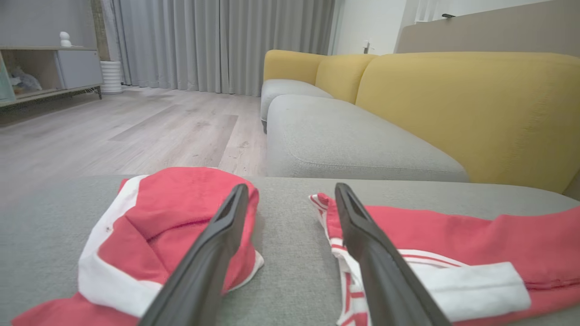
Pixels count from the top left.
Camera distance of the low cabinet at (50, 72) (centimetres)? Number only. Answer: 164.6
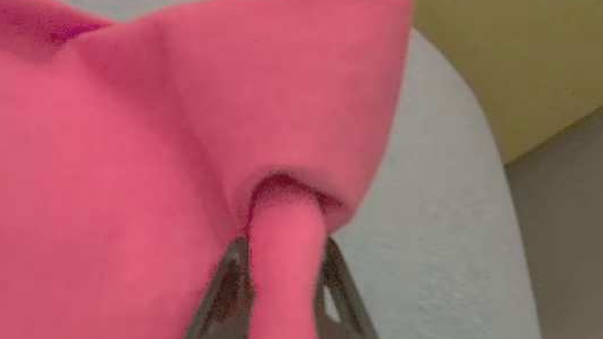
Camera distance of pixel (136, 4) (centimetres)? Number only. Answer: 23.8
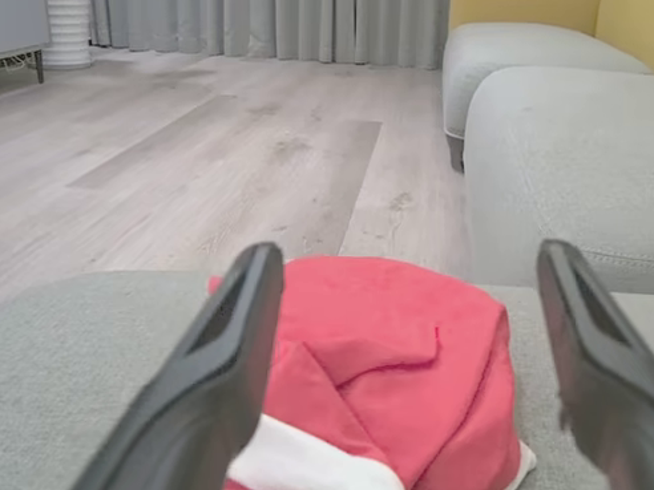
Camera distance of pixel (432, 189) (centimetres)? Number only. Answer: 169.2
